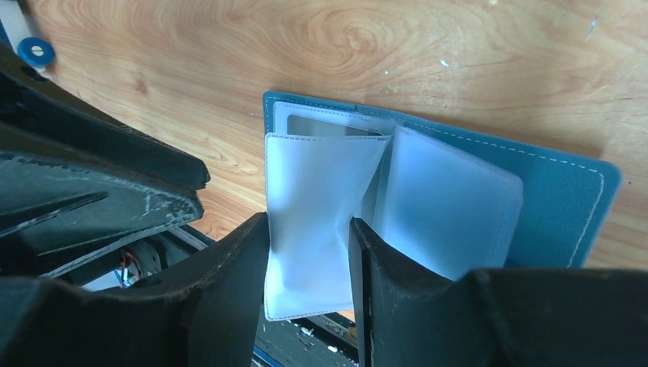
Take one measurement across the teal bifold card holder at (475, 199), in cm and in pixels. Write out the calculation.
Physical span ≈ 12.5 cm
Opposite edges: (267, 206), (610, 204)
Apparent span = √((610 - 267)² + (206 - 204)²) = 343 px
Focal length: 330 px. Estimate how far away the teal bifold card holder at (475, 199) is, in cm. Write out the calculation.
Depth = focal length × physical span / apparent span = 330 × 12.5 / 343 = 12.0 cm
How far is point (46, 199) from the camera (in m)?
0.118
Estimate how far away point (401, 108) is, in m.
0.146
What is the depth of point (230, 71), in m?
0.201
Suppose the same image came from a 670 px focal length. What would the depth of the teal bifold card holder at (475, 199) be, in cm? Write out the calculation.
Depth = focal length × physical span / apparent span = 670 × 12.5 / 343 = 24.4 cm
